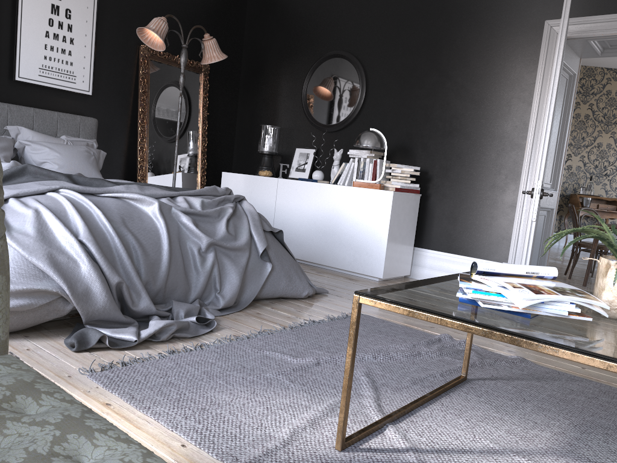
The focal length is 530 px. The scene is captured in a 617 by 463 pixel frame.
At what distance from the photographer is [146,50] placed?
5972 millimetres

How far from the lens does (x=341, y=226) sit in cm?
541

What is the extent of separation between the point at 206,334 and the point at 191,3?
4898 mm

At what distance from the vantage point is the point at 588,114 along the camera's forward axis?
37.4 feet

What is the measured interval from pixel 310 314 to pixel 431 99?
294cm

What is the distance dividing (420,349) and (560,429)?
98cm

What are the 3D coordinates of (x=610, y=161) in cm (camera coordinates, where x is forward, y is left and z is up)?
(1148, -648, 173)

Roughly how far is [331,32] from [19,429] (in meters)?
6.05

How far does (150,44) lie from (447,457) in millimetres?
4995

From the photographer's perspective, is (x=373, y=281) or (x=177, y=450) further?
(x=373, y=281)

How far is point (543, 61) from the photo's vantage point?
476cm

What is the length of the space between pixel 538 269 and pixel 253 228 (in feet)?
7.69

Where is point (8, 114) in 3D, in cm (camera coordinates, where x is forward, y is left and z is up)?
(489, 275, 117)

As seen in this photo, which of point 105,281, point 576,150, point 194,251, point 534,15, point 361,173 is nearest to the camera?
point 105,281

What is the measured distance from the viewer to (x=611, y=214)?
10.9m

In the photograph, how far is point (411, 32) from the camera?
559 centimetres

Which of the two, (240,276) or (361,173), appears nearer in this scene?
(240,276)

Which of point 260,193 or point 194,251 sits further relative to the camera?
point 260,193

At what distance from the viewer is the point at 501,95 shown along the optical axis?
502 cm

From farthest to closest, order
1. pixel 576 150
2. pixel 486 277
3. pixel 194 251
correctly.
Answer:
pixel 576 150 → pixel 194 251 → pixel 486 277

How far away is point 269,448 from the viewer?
1.78 m

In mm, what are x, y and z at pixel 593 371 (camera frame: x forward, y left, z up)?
(3078, -1640, -742)

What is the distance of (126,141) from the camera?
238 inches
